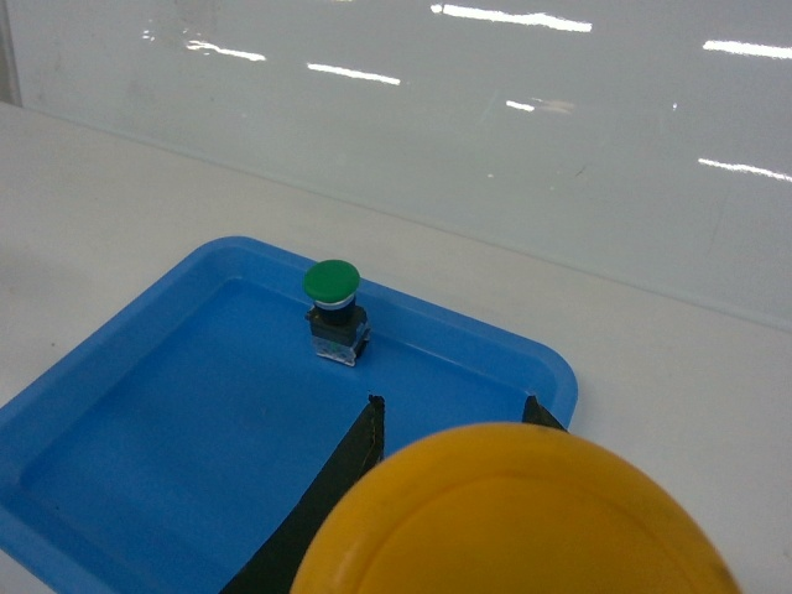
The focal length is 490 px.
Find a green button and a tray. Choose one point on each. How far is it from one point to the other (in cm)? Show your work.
Green button: pixel (331, 281), depth ≈ 32.3 cm
Tray: pixel (166, 446), depth ≈ 32.8 cm
Offset in the image plane ≈ 15.6 cm
Depth offset = 32.8 - 32.3 = 0.5 cm
Distance = sqrt(offset in the image plane^2 + depth offset^2) = sqrt(15.6^2 + 0.5^2) = 15.6 cm
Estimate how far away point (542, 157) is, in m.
0.435
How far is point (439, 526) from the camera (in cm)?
6.3
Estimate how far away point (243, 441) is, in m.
0.329
